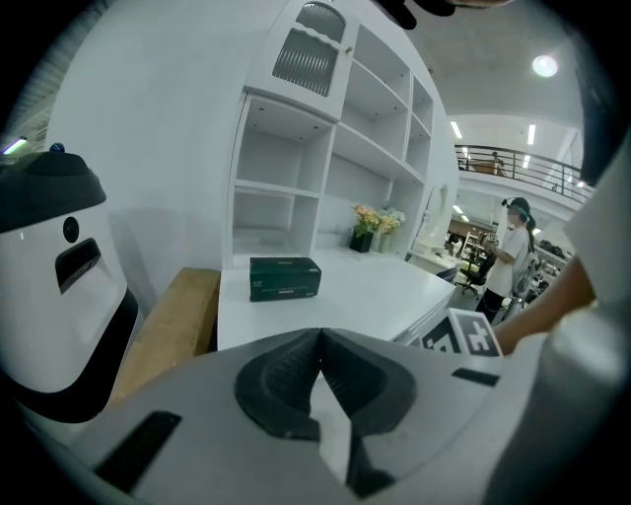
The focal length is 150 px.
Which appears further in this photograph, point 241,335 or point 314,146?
point 314,146

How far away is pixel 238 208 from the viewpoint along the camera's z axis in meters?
0.563

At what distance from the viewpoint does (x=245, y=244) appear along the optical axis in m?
0.607

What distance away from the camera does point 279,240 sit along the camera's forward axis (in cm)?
68.7

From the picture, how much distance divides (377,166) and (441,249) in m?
1.466

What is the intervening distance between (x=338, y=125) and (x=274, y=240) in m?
0.528

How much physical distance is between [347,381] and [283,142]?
736 millimetres

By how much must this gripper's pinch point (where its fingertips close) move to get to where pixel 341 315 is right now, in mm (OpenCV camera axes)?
(47, 86, 208)

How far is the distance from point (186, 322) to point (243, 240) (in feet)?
1.303

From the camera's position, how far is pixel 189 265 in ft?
1.740

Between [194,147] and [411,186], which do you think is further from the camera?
[411,186]

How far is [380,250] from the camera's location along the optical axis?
3.045ft

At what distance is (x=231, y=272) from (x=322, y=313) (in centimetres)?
28.5

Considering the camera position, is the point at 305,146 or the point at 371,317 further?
the point at 305,146

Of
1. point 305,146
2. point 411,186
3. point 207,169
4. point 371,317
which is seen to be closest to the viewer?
point 371,317

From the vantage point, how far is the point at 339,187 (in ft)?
2.505

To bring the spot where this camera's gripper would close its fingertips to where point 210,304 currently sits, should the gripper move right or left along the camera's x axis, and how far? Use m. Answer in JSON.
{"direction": "left", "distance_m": 0.328}

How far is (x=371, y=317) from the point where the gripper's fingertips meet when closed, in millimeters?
267

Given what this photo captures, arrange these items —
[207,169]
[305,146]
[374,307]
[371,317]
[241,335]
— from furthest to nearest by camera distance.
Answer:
[305,146]
[207,169]
[374,307]
[371,317]
[241,335]

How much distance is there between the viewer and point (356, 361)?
6.9cm

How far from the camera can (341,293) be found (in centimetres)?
40.6

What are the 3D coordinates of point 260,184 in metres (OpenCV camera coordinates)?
(-0.155, -0.187, 0.371)

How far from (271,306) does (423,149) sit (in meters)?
1.145

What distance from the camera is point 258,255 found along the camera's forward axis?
1.721 ft

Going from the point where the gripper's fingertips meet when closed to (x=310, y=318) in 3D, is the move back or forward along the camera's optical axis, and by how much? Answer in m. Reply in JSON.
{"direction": "forward", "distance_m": 0.184}

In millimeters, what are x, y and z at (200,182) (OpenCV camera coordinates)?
(-451, -273, 456)

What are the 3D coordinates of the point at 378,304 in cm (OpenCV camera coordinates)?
(16.9, 14.2, 38.4)
